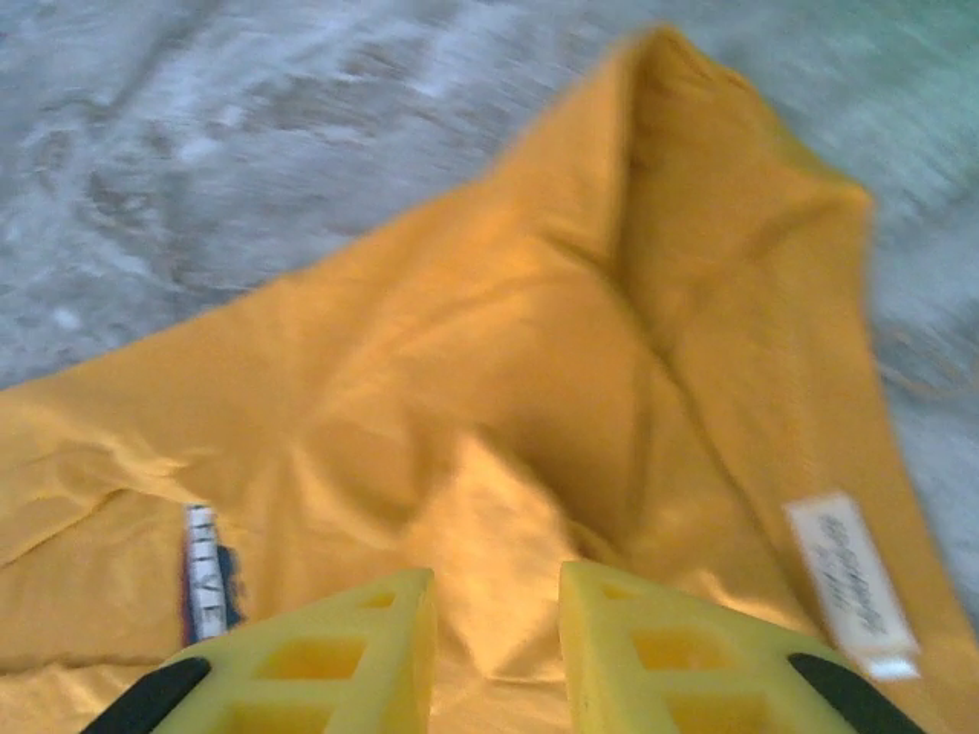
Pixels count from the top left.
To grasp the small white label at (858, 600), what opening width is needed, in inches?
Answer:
A gripper closing on the small white label at (858, 600) needs an opening of about 0.7 inches.
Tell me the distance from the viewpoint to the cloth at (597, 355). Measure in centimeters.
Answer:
The camera is separated from the cloth at (597, 355) by 18.6 centimeters.
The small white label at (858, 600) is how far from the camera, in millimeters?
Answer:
The small white label at (858, 600) lies at roughly 156 millimeters from the camera.
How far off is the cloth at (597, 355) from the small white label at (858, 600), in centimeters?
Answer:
A straight line from the small white label at (858, 600) to the cloth at (597, 355) would be 9.6 centimeters long.
